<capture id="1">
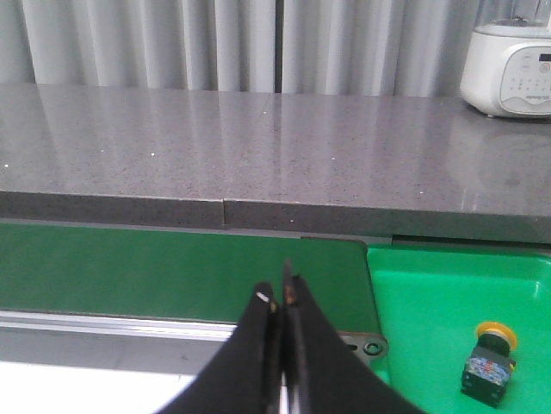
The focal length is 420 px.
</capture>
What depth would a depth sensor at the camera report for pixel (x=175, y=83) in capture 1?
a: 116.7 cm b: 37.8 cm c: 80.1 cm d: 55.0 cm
a: 116.7 cm
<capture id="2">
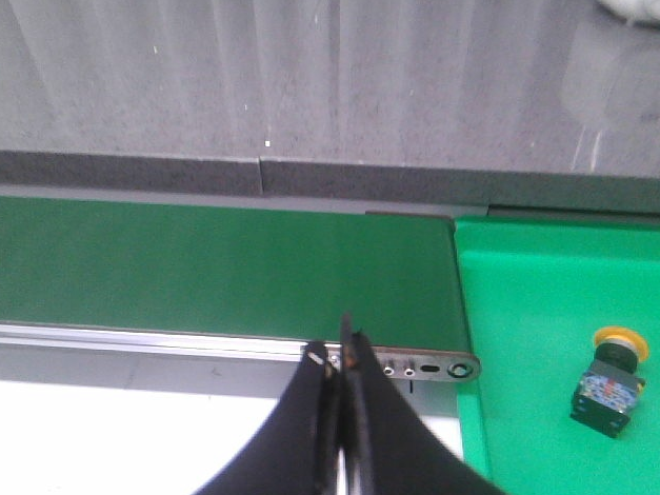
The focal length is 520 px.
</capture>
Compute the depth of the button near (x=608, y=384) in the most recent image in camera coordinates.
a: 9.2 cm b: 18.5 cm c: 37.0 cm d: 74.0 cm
c: 37.0 cm
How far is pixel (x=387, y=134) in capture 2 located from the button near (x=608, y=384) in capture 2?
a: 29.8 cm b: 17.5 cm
a: 29.8 cm
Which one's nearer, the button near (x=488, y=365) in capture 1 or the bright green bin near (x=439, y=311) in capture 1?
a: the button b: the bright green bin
a: the button
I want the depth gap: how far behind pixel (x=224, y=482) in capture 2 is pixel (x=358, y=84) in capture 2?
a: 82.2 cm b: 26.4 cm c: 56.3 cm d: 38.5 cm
c: 56.3 cm
